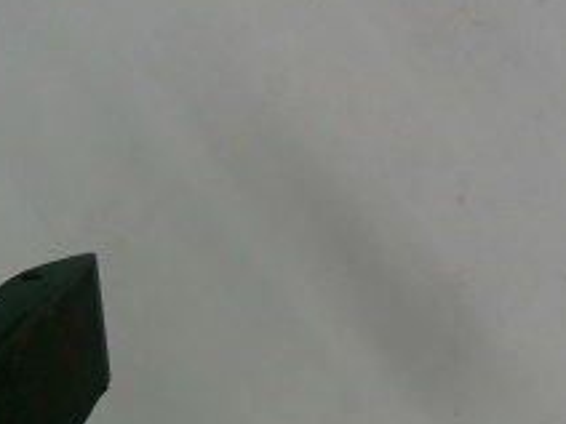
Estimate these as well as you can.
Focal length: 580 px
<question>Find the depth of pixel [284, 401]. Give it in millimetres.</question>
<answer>Roughly 191 mm</answer>
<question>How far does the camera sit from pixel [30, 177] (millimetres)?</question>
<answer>Roughly 193 mm</answer>
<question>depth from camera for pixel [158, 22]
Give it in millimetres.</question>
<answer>Roughly 185 mm</answer>
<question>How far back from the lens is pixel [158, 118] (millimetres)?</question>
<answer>Roughly 188 mm</answer>
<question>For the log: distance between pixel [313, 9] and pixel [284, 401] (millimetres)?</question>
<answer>Roughly 126 mm</answer>
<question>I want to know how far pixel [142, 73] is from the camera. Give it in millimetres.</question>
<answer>Roughly 187 mm</answer>
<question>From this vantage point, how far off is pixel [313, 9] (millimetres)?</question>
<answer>Roughly 181 mm</answer>
